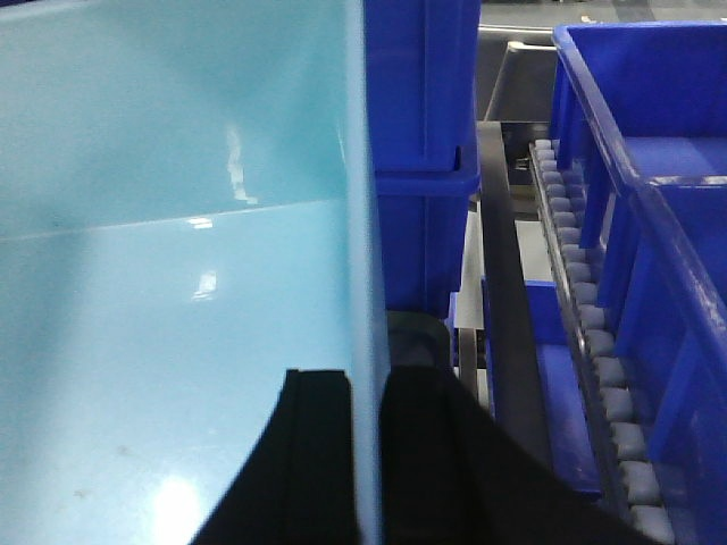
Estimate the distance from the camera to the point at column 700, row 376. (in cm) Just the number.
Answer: 36.4
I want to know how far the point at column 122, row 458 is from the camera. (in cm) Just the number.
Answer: 21.4
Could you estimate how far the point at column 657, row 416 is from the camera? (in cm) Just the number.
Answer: 42.6
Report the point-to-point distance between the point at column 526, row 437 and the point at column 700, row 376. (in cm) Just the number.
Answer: 12.8
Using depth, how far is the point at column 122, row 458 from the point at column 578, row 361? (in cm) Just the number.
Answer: 45.2
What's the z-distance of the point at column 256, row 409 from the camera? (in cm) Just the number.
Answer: 21.9
